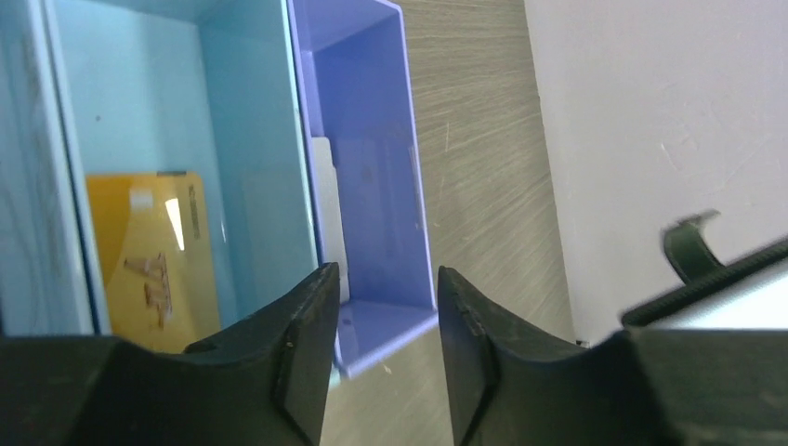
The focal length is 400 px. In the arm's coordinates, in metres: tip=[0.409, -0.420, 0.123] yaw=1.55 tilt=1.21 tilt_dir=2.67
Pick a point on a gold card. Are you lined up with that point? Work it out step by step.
Gold card: at (146, 204)
Spot straight below the gripper: (250, 275)
Error right in the picture ≈ -0.054 m
Error up in the picture ≈ 0.030 m
Picture right, in the arm's axes = (cos(yaw), sin(yaw)) = (cos(1.55), sin(1.55)) = (0.021, 1.000)
Picture up, in the arm's axes = (-sin(yaw), cos(yaw)) = (-1.000, 0.021)
Move = error right × picture right + error up × picture up = -0.054 × (0.021, 1.000) + 0.030 × (-1.000, 0.021) = (-0.031, -0.053) m
Goal = tip + move = (0.409, -0.420) + (-0.031, -0.053) = (0.378, -0.473) m
Length of the move = √((-0.031)² + (-0.053)²) = 0.061 m
Lined up (within 0.02 m)? 0.061 ≥ 0.02, so no
